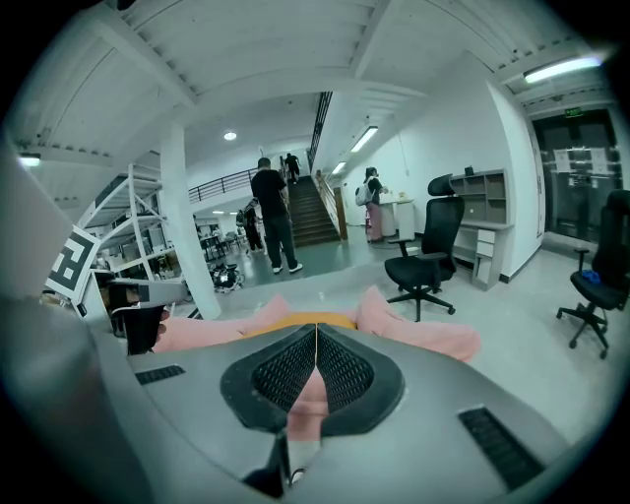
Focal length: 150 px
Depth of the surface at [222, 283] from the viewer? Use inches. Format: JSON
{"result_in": 69.4}

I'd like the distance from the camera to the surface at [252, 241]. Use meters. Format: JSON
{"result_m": 3.927}

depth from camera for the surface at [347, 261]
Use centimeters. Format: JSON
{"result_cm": 207.2}

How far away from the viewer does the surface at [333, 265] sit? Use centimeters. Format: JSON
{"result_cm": 200.9}

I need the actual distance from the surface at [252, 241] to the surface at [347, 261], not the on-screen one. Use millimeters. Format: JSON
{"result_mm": 2915}

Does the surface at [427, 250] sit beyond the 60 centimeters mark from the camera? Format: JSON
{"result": true}

